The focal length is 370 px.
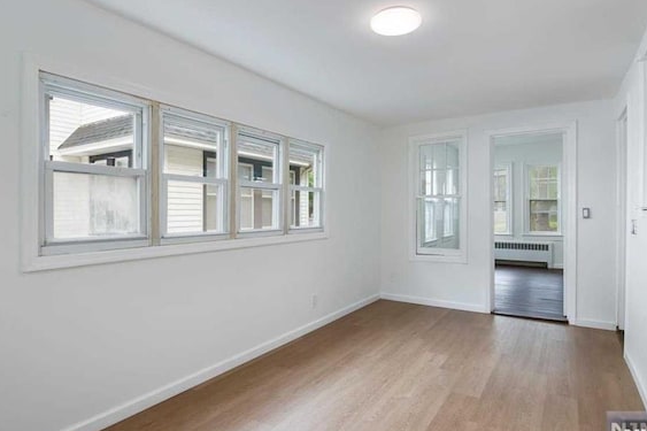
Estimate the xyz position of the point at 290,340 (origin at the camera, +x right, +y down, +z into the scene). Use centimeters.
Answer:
(-34, 129, 387)

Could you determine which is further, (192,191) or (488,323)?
(488,323)

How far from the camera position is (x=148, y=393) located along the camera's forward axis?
2.59 m

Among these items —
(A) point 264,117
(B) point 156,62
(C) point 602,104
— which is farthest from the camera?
(C) point 602,104

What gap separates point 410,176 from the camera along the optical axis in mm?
5427

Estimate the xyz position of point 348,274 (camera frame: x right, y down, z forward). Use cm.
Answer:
(34, 77, 493)

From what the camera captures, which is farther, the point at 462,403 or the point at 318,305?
the point at 318,305

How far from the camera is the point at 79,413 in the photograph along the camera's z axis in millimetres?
2232

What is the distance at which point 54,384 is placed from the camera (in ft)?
6.95

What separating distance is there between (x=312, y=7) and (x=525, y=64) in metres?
2.02

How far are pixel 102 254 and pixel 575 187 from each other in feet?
15.7

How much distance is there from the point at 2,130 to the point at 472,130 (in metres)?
4.81

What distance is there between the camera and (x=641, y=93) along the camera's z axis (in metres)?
2.63

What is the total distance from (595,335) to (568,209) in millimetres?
1409

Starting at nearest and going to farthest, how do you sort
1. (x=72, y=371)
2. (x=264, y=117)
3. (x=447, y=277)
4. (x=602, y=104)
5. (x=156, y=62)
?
(x=72, y=371), (x=156, y=62), (x=264, y=117), (x=602, y=104), (x=447, y=277)

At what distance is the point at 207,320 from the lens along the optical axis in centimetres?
299

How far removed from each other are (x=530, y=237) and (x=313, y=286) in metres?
6.25

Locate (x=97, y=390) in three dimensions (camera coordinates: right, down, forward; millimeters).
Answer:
(-1383, 1065, 2307)

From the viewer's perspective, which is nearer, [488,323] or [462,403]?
[462,403]

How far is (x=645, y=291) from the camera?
2573 millimetres

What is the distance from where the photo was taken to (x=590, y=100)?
4226 millimetres

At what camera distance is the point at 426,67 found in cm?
321

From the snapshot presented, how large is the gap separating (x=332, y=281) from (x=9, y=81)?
139 inches
